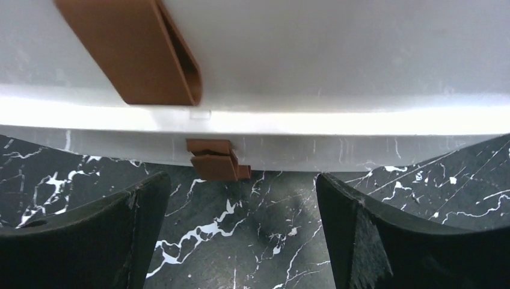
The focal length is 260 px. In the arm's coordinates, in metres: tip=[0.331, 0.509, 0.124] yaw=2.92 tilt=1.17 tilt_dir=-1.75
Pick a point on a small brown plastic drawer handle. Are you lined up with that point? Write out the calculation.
Small brown plastic drawer handle: at (124, 29)
Going straight down, the gripper lands at: (241, 178)
Error right in the picture ≈ -0.010 m
Error up in the picture ≈ 0.012 m
Picture right, in the arm's axes = (cos(yaw), sin(yaw)) = (cos(2.92), sin(2.92)) = (-0.976, 0.220)
Picture up, in the arm's axes = (-sin(yaw), cos(yaw)) = (-0.220, -0.976)
Move = error right × picture right + error up × picture up = -0.010 × (-0.976, 0.220) + 0.012 × (-0.220, -0.976) = (0.007, -0.014) m
Goal = tip + move = (0.331, 0.509) + (0.007, -0.014) = (0.338, 0.495) m
Length of the move = √(0.007² + (-0.014)²) = 0.016 m
Lined up (within 0.02 m)? 0.016 < 0.02, so yes
